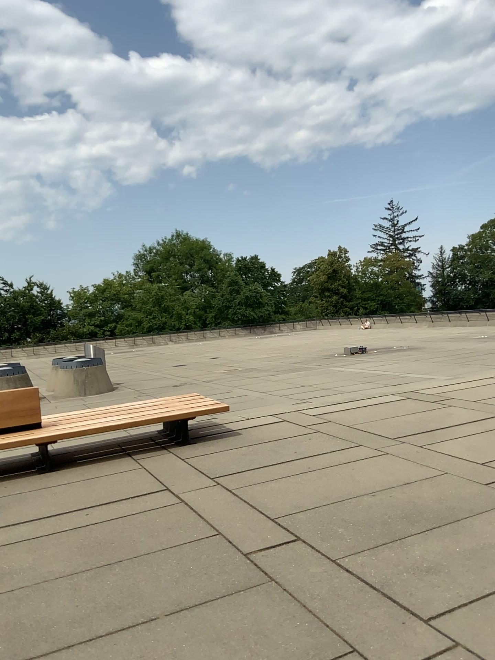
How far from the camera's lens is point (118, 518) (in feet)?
13.6

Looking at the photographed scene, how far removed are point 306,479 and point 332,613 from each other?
1.98 meters

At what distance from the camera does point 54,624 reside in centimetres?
275

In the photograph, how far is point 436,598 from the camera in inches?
108

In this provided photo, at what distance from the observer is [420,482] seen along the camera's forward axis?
4414 mm

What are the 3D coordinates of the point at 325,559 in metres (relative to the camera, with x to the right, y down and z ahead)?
(0.45, 1.36, 3.22)

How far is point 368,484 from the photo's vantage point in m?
4.43

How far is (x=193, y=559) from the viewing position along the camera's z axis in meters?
3.33

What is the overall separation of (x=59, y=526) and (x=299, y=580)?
201cm

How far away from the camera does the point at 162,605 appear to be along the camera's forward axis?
9.35 ft

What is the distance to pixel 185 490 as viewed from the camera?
464cm

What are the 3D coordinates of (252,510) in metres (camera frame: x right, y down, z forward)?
(0.03, 1.35, 4.05)

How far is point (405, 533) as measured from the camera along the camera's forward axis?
138 inches

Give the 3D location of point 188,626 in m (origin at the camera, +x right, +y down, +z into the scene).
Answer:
(-0.29, 1.44, 2.65)
